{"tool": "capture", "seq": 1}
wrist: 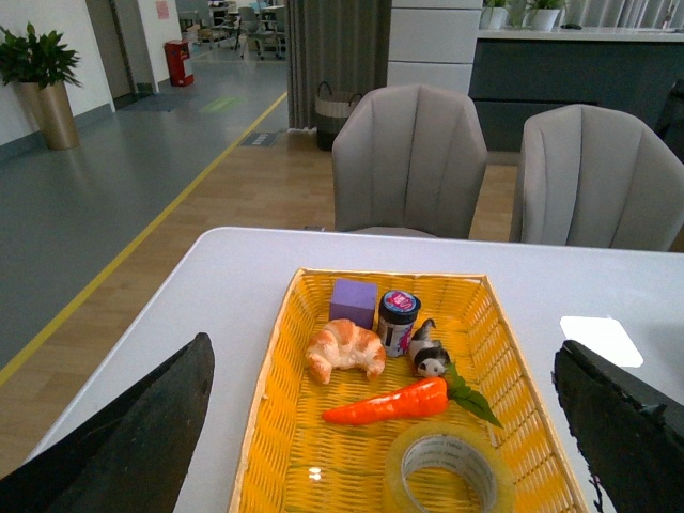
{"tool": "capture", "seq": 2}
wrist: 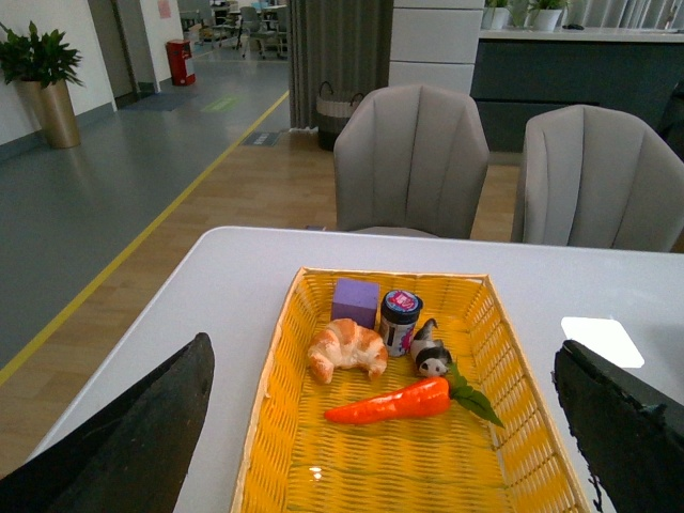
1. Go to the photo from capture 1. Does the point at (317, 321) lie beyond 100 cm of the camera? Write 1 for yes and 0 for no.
0
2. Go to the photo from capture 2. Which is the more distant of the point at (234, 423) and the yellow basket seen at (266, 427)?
the point at (234, 423)
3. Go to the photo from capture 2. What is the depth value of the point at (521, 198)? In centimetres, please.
103.0 cm
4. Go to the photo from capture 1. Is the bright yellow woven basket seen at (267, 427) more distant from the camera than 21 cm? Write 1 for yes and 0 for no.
1
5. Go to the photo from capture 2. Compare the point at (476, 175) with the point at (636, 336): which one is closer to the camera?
the point at (636, 336)
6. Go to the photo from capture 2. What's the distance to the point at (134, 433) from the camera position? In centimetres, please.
6.9 cm
